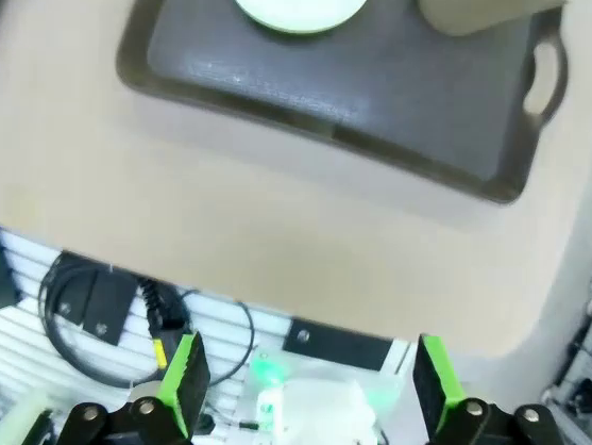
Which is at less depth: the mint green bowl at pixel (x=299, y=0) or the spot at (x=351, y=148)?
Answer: the mint green bowl at pixel (x=299, y=0)
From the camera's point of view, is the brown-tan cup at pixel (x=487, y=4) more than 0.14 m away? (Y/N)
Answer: Y
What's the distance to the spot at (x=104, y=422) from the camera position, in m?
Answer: 0.084 m
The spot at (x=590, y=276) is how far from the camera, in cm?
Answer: 139.5 cm
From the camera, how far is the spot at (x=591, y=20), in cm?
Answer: 32.4 cm
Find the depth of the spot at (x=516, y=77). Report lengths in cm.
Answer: 33.3 cm
